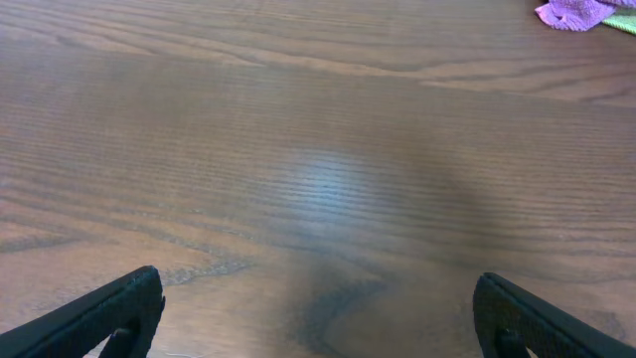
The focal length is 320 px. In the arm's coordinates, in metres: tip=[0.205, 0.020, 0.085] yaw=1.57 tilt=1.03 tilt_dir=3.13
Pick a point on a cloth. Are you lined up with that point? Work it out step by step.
Cloth: at (574, 15)
Going straight down, the gripper lands at: (313, 341)
Error right in the picture ≈ 0.270 m
Error up in the picture ≈ 0.303 m
Picture right, in the arm's axes = (cos(yaw), sin(yaw)) = (cos(1.57), sin(1.57)) = (0.001, 1.000)
Picture up, in the arm's axes = (-sin(yaw), cos(yaw)) = (-1.000, 0.001)
Move = error right * picture right + error up * picture up = 0.270 * (0.001, 1.000) + 0.303 * (-1.000, 0.001) = (-0.303, 0.270) m
Target = tip + move = (0.205, 0.020) + (-0.303, 0.270) = (-0.098, 0.290) m
Length of the move = sqrt((-0.303)^2 + 0.270^2) = 0.406 m
Lined up (within 0.02 m)? 0.406 >= 0.02, so no
